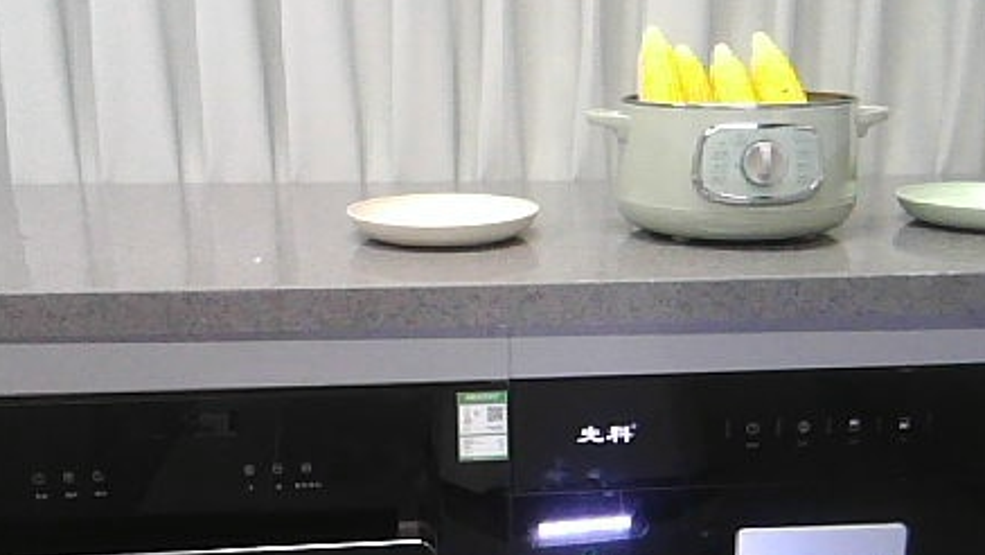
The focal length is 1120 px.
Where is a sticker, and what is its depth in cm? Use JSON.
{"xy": [481, 407], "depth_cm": 97.6}
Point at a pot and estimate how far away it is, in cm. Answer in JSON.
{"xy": [706, 170], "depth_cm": 103.2}
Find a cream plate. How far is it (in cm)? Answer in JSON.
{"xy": [395, 228], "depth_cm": 105.4}
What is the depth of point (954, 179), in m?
1.56
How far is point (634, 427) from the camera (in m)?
1.00
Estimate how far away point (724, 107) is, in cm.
102.2
